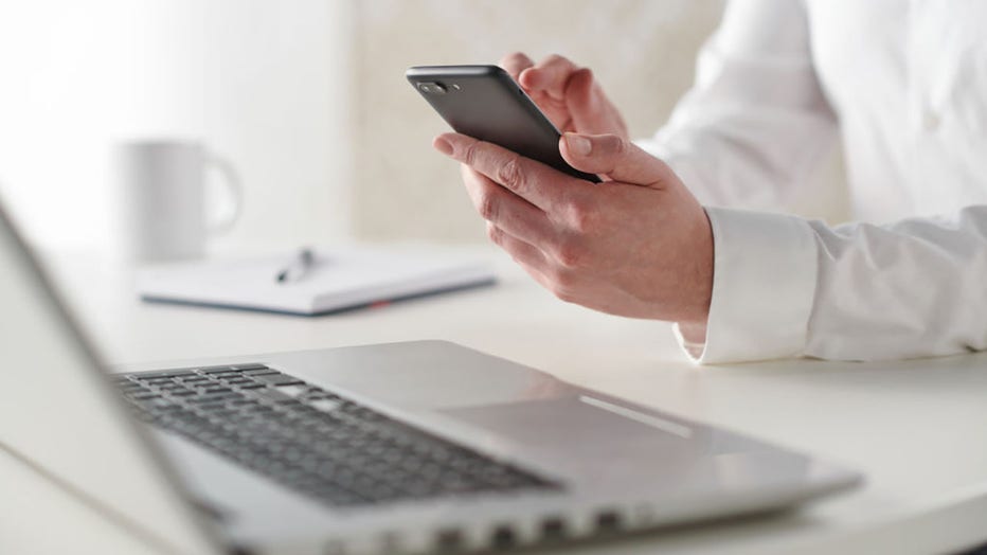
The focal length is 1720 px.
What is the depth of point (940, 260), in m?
1.022
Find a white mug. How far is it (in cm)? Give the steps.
Pixel: (169, 199)
Endpoints: (167, 261), (172, 141)
Span in pixels = √((172 − 167)² + (261 − 141)²) = 120 px
Physical span ≈ 10.3 cm
Distance from the camera = focal length × physical span ÷ span in pixels = 1720 × 10.3 ÷ 120 = 147.6 cm
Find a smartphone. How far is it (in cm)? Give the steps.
Pixel: (491, 110)
Endpoints: (409, 68), (597, 178)
Span in pixels = √((597 − 409)² + (178 − 68)²) = 218 px
Physical span ≈ 12.3 cm
Distance from the camera = focal length × physical span ÷ span in pixels = 1720 × 12.3 ÷ 218 = 97.0 cm
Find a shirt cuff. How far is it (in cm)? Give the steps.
Pixel: (757, 288)
Endpoints: (739, 361), (775, 214)
Span in pixels = √((775 − 739)² + (361 − 214)²) = 151 px
Physical span ≈ 8.7 cm
Distance from the camera = focal length × physical span ÷ span in pixels = 1720 × 8.7 ÷ 151 = 99.1 cm
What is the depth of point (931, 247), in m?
1.022
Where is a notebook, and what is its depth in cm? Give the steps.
Pixel: (318, 282)
Endpoints: (137, 288), (492, 269)
Span in pixels = √((492 − 137)² + (288 − 269)²) = 356 px
Physical span ≈ 26.0 cm
Distance from the camera = focal length × physical span ÷ span in pixels = 1720 × 26.0 ÷ 356 = 125.6 cm
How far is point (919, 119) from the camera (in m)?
1.338
